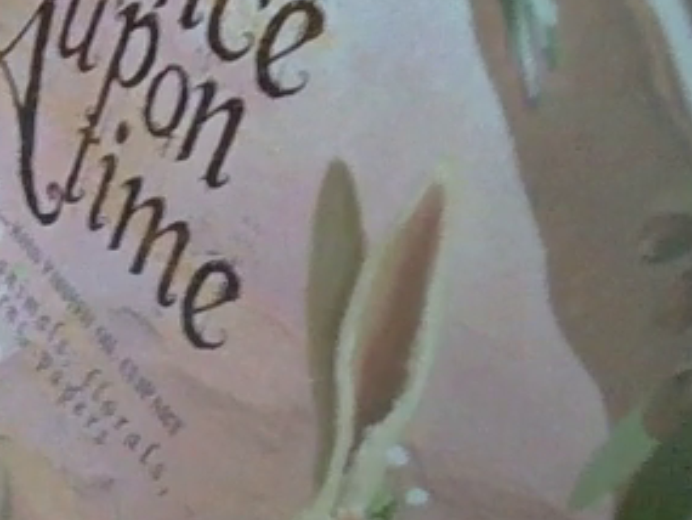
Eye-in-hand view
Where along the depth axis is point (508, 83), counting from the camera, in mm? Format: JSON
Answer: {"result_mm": 80}
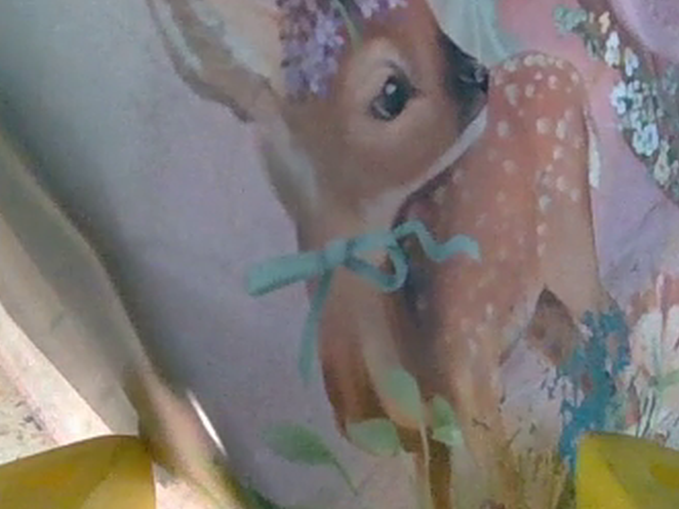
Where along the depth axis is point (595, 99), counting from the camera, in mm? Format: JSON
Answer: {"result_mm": 92}
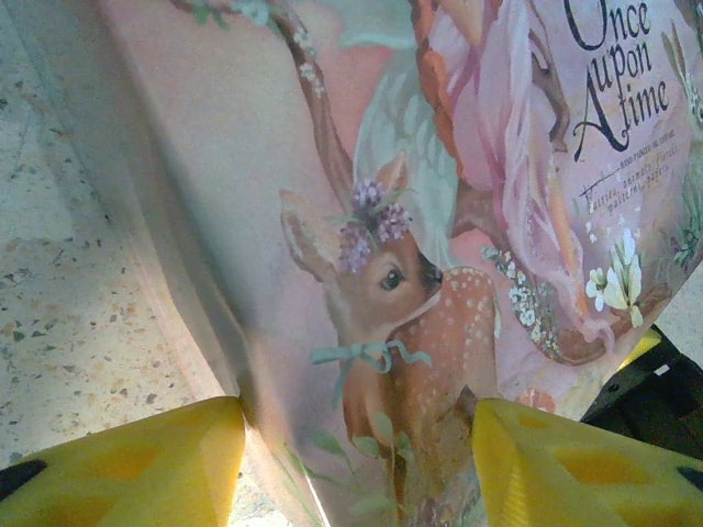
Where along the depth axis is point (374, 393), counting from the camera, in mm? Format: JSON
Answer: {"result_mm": 78}
